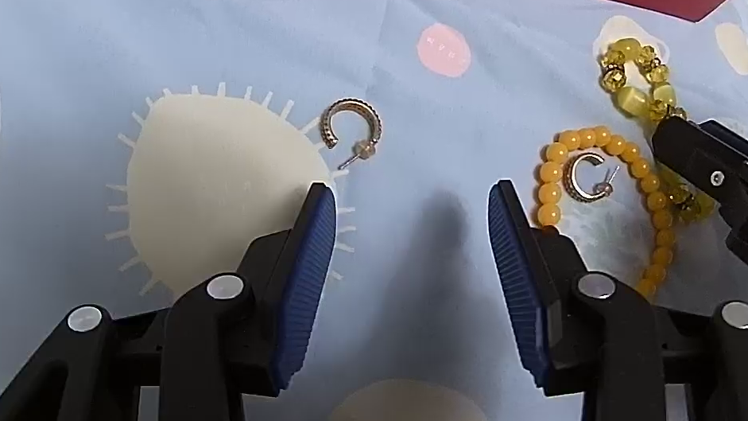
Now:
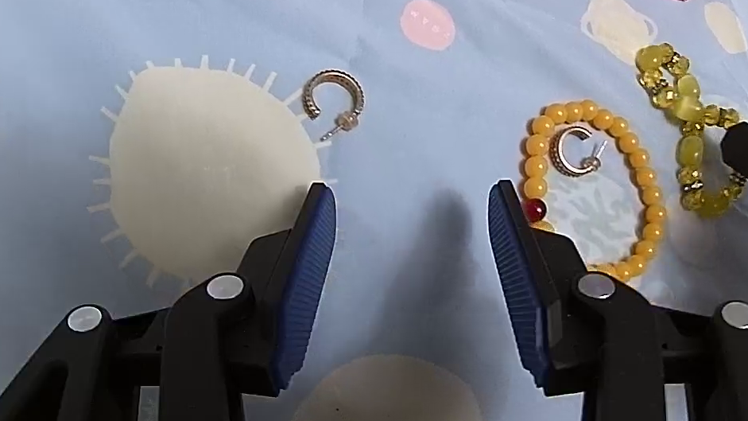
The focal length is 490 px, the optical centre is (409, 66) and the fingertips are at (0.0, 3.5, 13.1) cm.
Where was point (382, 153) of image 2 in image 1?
[397, 179]
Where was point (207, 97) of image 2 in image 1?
[224, 124]
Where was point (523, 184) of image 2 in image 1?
[536, 210]
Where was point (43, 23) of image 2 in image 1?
[56, 46]
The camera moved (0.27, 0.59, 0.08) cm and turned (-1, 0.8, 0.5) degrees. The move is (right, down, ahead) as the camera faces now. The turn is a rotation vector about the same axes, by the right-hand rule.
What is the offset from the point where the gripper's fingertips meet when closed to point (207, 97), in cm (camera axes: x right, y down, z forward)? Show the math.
Match in image 1: (224, 124)
Lens distortion: too large to triangulate
Depth ≈ 13.1 cm
Right of the camera ≈ -5.7 cm
Down from the camera ≈ 0.9 cm
From the fingertips = (right, down, depth) − fingertips = (-5.7, 0.9, 13.1) − (0.0, 3.5, 13.1) = (-5.7, -2.6, 0.0) cm
Would the fingertips close on that exact spot? no
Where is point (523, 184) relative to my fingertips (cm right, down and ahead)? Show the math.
Match in image 1: (536, 210)
Lens distortion: too large to triangulate
Depth ≈ 14.9 cm
Right of the camera ≈ 3.6 cm
Down from the camera ≈ 3.7 cm
From the fingertips = (right, down, depth) − fingertips = (3.6, 3.7, 14.9) − (0.0, 3.5, 13.1) = (3.6, 0.2, 1.8) cm
Would the fingertips close on that exact spot? no
